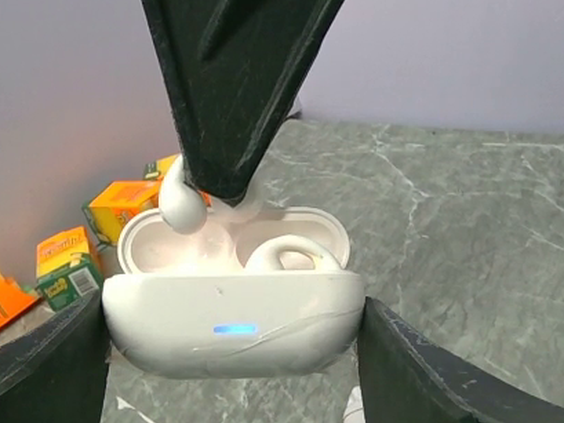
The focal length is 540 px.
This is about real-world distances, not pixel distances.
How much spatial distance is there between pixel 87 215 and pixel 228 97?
2.245ft

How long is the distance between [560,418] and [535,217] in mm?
570

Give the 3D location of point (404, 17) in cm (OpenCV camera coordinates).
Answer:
(18.2, -28.9, 82.7)

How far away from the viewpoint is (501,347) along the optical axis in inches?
17.76

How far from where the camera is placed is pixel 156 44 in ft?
0.44

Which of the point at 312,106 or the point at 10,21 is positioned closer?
the point at 10,21

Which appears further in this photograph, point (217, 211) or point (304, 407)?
point (304, 407)

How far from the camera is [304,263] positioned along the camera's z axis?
0.464 ft

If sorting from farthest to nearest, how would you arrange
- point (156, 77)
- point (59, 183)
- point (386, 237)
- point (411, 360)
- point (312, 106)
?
1. point (312, 106)
2. point (156, 77)
3. point (59, 183)
4. point (386, 237)
5. point (411, 360)

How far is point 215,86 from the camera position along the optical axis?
5.34 inches

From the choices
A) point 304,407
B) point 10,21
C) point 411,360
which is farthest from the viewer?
point 10,21

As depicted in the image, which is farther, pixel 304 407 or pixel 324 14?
pixel 304 407

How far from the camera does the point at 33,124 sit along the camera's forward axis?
732mm

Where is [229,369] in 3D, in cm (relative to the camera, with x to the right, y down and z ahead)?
(-1.3, 4.0, 13.3)

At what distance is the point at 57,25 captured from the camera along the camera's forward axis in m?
0.73

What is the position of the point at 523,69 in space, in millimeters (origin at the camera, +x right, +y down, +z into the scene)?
(327, -192, 753)

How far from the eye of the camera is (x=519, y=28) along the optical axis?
2.390 ft

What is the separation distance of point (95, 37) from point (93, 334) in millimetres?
739

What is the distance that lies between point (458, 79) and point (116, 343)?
78.9 cm

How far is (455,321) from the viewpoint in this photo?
489mm

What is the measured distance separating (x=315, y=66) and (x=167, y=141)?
30.5cm

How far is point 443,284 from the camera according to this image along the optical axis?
537 millimetres

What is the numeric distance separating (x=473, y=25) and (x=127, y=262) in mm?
749
